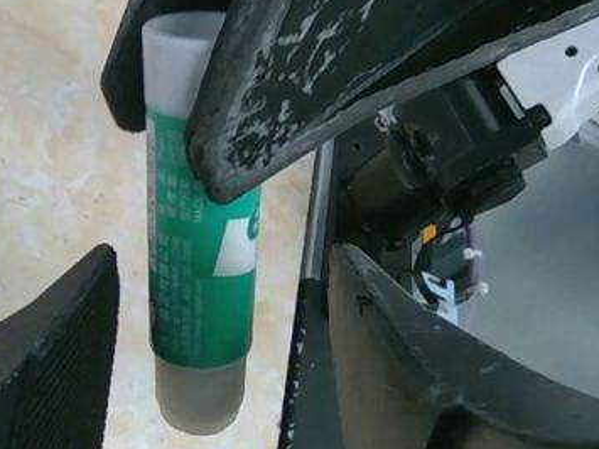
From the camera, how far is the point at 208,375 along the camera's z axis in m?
0.133

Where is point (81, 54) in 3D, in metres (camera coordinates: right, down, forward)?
(-0.142, -0.110, 0.456)

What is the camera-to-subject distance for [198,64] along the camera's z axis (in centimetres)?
10.5

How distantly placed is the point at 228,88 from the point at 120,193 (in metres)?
0.338

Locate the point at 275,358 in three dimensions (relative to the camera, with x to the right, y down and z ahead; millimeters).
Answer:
(-15, 78, 439)

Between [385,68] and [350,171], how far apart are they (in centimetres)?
42.0

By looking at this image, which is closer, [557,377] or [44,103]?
[44,103]

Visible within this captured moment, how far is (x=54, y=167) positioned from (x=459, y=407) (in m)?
0.366

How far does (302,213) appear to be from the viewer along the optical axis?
0.510m

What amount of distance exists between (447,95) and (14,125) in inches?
9.90

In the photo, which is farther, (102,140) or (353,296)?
(102,140)

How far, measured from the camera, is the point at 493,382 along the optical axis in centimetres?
9.0

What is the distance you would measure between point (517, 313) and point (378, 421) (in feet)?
1.678

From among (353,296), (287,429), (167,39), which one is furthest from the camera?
(287,429)

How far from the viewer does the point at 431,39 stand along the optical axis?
0.124 m

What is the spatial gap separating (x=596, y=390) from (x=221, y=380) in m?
0.539

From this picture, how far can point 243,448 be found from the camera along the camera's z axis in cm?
39.9

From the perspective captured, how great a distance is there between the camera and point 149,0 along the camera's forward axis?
11.2 centimetres

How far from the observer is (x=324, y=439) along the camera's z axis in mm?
430

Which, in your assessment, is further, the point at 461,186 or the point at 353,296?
the point at 461,186

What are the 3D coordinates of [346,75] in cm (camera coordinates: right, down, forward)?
(0.7, -2.4, 11.6)

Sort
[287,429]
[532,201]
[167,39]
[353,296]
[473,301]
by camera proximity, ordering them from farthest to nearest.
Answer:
[532,201], [473,301], [287,429], [353,296], [167,39]

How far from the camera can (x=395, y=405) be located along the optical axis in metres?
0.098
